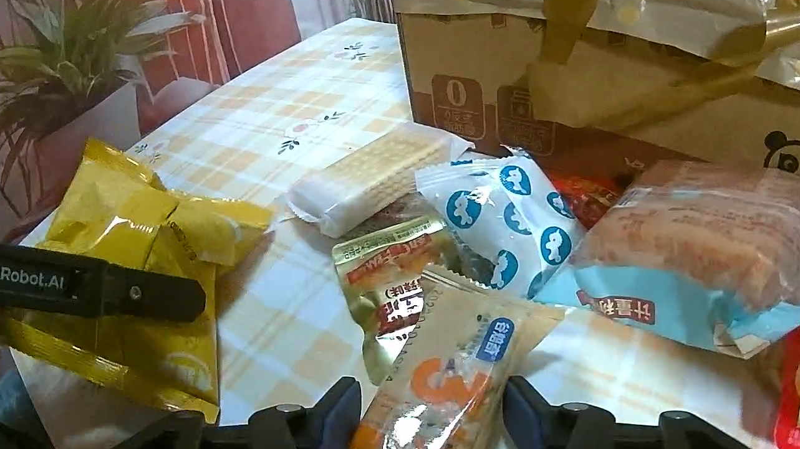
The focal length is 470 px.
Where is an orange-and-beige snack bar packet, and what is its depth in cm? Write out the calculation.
Pixel: (441, 398)
Edges: (381, 385), (490, 435)
Apparent span = √((490 − 381)² + (435 − 385)²) = 120 px
Real span ≈ 3.5 cm
Distance from the camera = focal length × real span ÷ apparent span = 470 × 3.5 ÷ 120 = 13.7 cm
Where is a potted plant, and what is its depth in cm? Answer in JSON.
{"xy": [67, 61], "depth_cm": 35.0}
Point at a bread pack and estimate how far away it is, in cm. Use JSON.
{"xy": [715, 248], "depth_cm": 13.2}
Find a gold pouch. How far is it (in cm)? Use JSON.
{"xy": [391, 286], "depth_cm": 21.0}
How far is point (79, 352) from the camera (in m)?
0.15
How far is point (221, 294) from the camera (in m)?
0.23
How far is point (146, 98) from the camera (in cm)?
45.4
